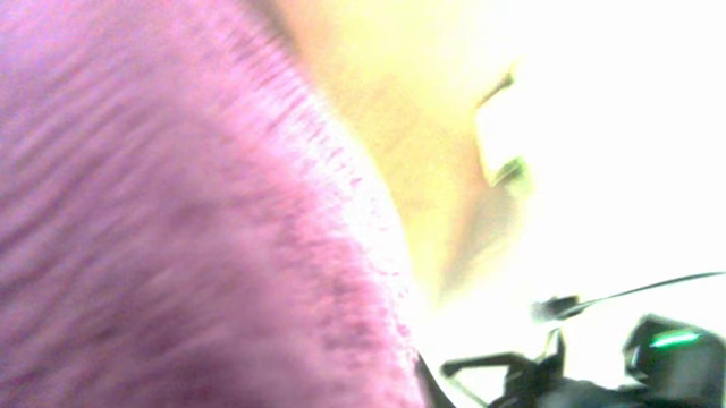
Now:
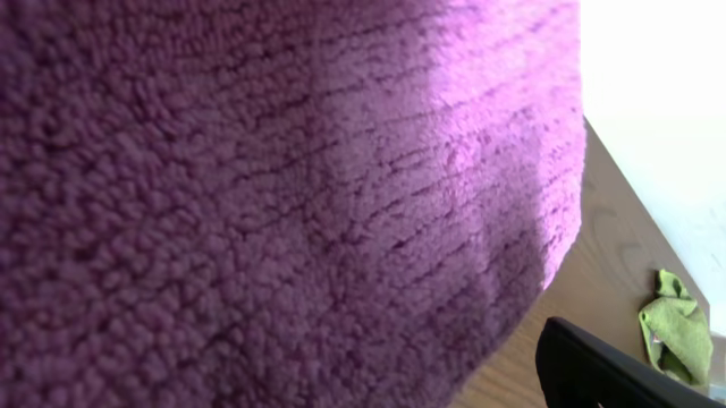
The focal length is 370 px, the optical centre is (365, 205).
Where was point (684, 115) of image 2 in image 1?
out of view
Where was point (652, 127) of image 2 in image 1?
out of view
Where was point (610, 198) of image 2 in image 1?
out of view
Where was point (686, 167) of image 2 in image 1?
out of view
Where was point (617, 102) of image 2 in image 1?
out of view
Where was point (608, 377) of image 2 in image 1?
on the gripper
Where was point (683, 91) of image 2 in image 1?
out of view
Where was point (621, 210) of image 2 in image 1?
out of view
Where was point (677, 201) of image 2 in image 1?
out of view
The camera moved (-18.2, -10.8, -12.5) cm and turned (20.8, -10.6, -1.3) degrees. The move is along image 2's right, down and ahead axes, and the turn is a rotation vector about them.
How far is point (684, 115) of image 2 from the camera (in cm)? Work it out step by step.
In image 1: out of view, so can't triangulate
Estimated depth: about 39.9 cm
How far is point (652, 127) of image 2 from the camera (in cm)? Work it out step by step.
In image 1: out of view, so can't triangulate
Estimated depth: about 42.8 cm
